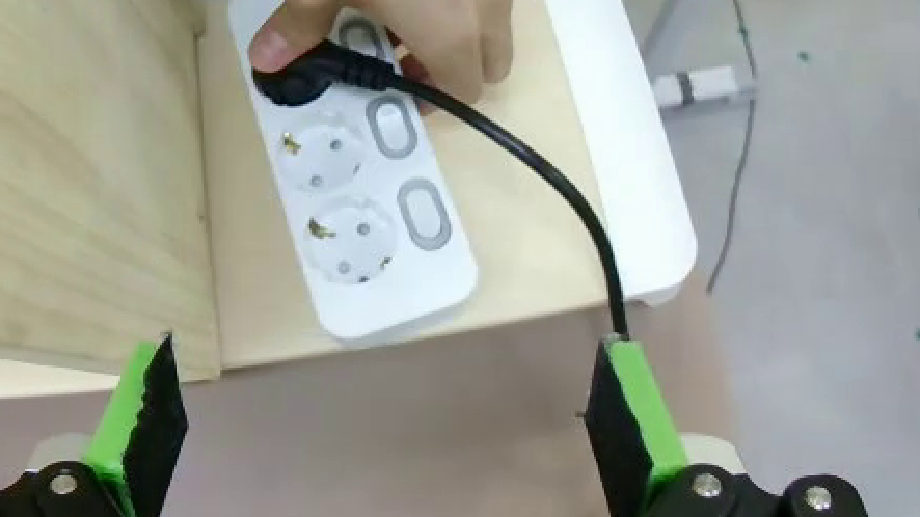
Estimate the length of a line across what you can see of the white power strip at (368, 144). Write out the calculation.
Physical size ≈ 6.8 cm
Edge pixels: (274, 176), (422, 126)
Size in pixels = √((422 - 274)² + (176 - 126)²) = 156 px
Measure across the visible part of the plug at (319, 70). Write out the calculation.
Physical size ≈ 5.5 cm
Edge pixels: (255, 83), (378, 60)
Size in pixels = √((378 - 255)² + (83 - 60)²) = 125 px
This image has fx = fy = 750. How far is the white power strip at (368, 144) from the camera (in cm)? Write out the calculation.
Depth = focal length × physical size / size in pixels = 750 × 6.8 / 156 = 32.7 cm
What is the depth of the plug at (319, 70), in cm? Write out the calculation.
Depth = focal length × physical size / size in pixels = 750 × 5.5 / 125 = 33.0 cm
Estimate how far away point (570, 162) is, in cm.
34.9
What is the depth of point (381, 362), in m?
0.38
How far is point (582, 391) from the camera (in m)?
0.36
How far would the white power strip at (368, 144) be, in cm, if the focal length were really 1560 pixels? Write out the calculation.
Depth = focal length × physical size / size in pixels = 1560 × 6.8 / 156 = 68.0 cm
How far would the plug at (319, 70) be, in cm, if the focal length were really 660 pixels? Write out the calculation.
Depth = focal length × physical size / size in pixels = 660 × 5.5 / 125 = 29.0 cm
